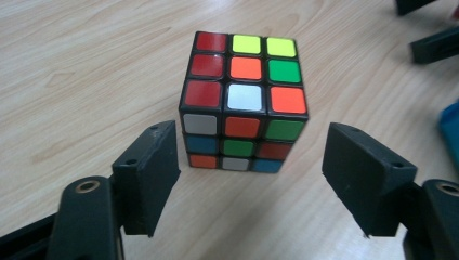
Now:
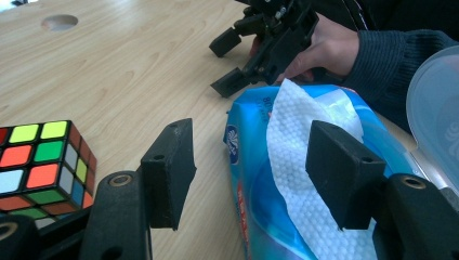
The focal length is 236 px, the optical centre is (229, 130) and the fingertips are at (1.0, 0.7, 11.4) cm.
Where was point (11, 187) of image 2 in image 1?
[253, 106]
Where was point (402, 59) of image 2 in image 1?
out of view
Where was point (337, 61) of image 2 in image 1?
out of view
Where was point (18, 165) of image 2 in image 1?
[253, 80]
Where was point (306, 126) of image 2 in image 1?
out of view
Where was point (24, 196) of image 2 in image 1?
[265, 121]
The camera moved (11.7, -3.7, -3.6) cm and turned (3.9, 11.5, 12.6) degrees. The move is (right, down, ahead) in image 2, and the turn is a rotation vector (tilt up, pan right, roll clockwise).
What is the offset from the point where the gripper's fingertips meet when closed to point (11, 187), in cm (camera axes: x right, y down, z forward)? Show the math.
In image 1: (253, 106)
Lens distortion: small
With the camera's turn undone = (253, 106) rotated by (-3.9, -11.5, -12.6) degrees = (202, 123)
Parallax in x = 202 - 11 = 191 px
Pixels from centre = 202 - 229 = -27 px
Depth = (focal length × move right - pixels from centre × move ahead) / parallax = (236 × 11.7 - (-27) × (-3.6)) / 191 = (2761.2 - 97.2) / 191 = 2664 / 191 = 13.9 cm
Right of the camera ≈ -13.0 cm
Down from the camera ≈ 3.4 cm
From the fingertips = (right, down, depth) - fingertips = (-13.0, 3.4, 13.9) - (1.0, 0.7, 11.4) = (-14.0, 2.7, 2.5) cm
If I closed now, would that point be between the fingertips? no
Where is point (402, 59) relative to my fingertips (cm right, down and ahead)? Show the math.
In image 1: out of view, so can't triangulate
Estimated depth ≈ 23.8 cm
Right of the camera ≈ 17.6 cm
Down from the camera ≈ -7.3 cm
From the fingertips = (right, down, depth) - fingertips = (17.6, -7.3, 23.8) - (1.0, 0.7, 11.4) = (16.6, -8.0, 12.4) cm
If I closed now, would that point be between the fingertips? no
